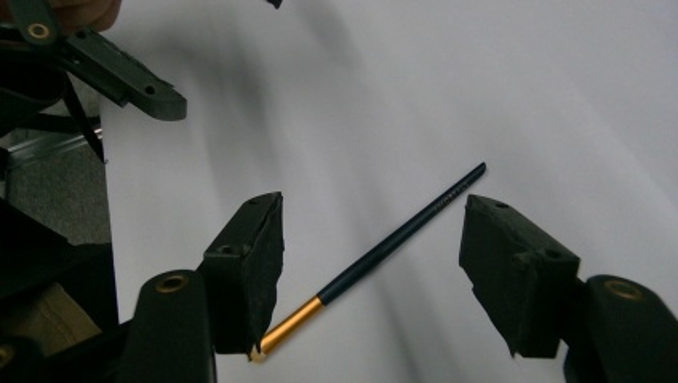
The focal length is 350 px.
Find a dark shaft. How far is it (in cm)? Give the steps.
Position in the image: (370, 259)
Edge pixels: (321, 299), (485, 168)
Apparent size = sqrt((485 - 321)^2 + (299 - 168)^2) = 210 px
Real size ≈ 11.1 cm
Distance = focal length * real size / apparent size = 350 * 11.1 / 210 = 18.5 cm
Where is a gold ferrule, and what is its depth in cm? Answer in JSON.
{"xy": [275, 335], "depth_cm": 16.7}
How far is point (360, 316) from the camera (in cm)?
17.0
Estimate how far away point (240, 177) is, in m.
0.212
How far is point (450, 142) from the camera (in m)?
0.201
